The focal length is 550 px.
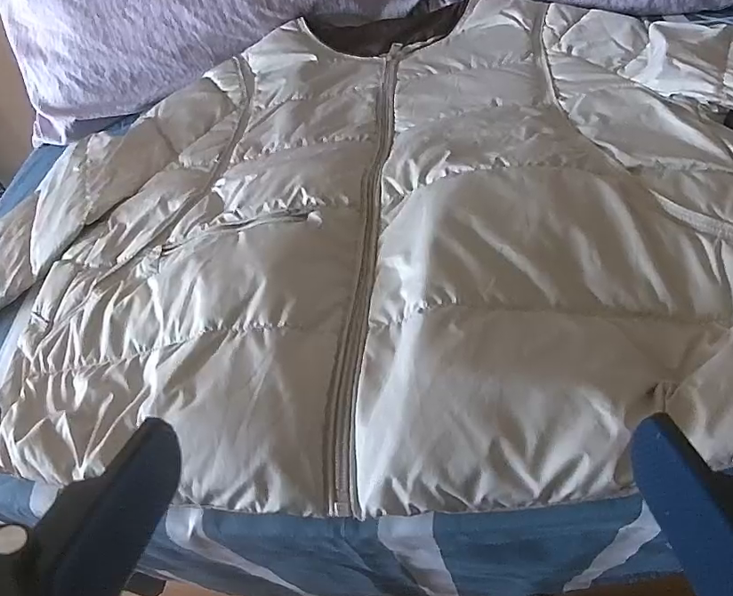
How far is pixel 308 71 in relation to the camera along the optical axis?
53.5 centimetres

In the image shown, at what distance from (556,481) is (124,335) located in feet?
0.932

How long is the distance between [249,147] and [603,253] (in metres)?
0.324

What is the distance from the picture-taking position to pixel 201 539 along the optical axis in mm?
296

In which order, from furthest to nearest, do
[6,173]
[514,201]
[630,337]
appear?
1. [6,173]
2. [514,201]
3. [630,337]

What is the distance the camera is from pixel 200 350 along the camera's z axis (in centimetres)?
29.7

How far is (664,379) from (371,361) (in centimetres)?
14.4

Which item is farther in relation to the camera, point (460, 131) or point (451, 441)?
point (460, 131)

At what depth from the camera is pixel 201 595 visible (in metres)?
1.020

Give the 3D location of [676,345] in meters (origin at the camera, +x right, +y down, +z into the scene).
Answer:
(0.158, 0.026, 0.247)

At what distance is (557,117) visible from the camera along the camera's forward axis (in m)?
0.374

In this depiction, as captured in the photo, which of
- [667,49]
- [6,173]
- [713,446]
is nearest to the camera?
[713,446]

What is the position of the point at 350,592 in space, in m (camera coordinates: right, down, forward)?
(-0.017, 0.247, 0.411)

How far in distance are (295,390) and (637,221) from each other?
21.1 cm

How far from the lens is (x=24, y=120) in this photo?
906 millimetres

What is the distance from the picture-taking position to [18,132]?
929 mm

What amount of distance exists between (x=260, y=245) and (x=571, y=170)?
0.650 ft

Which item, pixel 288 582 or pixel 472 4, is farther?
pixel 472 4

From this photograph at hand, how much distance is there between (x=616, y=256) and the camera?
10.90 inches

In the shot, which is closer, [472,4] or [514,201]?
[514,201]

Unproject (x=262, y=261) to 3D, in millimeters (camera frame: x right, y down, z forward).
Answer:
(-62, -22, 324)

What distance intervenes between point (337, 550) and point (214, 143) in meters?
0.383

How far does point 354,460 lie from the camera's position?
0.248 metres
